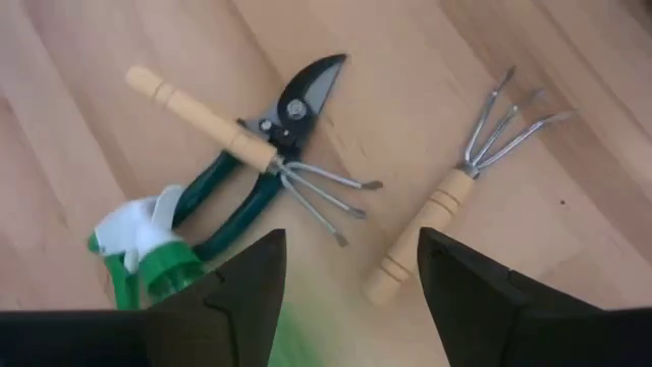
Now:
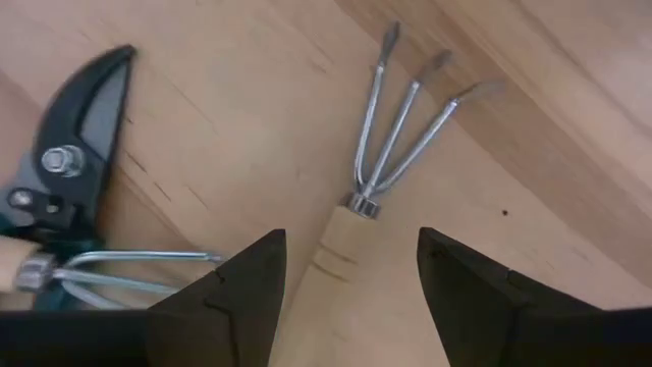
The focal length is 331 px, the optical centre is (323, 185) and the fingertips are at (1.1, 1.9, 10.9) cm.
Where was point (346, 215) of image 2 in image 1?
[458, 174]
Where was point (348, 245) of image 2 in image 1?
[457, 191]
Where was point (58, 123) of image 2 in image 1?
[294, 88]
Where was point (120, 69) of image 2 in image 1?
[335, 66]
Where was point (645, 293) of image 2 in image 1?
out of view
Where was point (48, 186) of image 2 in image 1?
[281, 121]
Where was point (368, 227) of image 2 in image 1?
[472, 185]
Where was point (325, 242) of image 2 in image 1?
[441, 187]
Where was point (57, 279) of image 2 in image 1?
[280, 172]
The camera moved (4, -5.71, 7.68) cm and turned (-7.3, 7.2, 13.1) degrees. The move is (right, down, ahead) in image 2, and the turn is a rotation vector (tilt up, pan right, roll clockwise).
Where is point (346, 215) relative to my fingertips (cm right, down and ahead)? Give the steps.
Match in image 1: (458, 174)
Lens distortion: small
Without the rotation = (458, 174) rotated by (7.3, -7.2, -13.1) degrees = (403, 108)
Parallax in y = 108 − 215 = -107 px
Pixels from centre = 108 − 185 = -77 px
Depth = (focal length × move down − pixels from centre × move ahead) / parallax = (331 × (-5.71) − (-77) × 7.68) / (-107) = (-1890.01 − (-591.36)) / (-107) = -1298.65 / (-107) = 12.1 cm
Right of the camera = (x − centre x) × depth / focal length = (346 − 323) × 12.1 / 331 = 0.8 cm
Down from the camera = (y − centre y) × depth / focal length = (215 − 185) × 12.1 / 331 = 1.1 cm
Offset = (right, down, depth) − fingertips = (0.8, 1.1, 12.1) − (1.1, 1.9, 10.9) = (-0.3, -0.8, 1.2) cm
Is that point where the fingertips would close? maybe
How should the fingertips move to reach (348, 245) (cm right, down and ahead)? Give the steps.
Match in image 1: (457, 191)
Lens distortion: small
Without the rotation = (457, 191) rotated by (7.3, -7.2, -13.1) degrees = (405, 125)
Parallax in y = 125 − 245 = -120 px
Pixels from centre = 125 − 185 = -60 px
Depth = (focal length × move down − pixels from centre × move ahead) / parallax = (331 × (-5.71) − (-60) × 7.68) / (-120) = (-1890.01 − (-460.8)) / (-120) = -1429.21 / (-120) = 11.9 cm
Right of the camera = (x − centre x) × depth / focal length = (348 − 323) × 11.9 / 331 = 0.9 cm
Down from the camera = (y − centre y) × depth / focal length = (245 − 185) × 11.9 / 331 = 2.2 cm
Offset = (right, down, depth) − fingertips = (0.9, 2.2, 11.9) − (1.1, 1.9, 10.9) = (-0.2, 0.3, 1.0) cm
Is that point where the fingertips would close? maybe
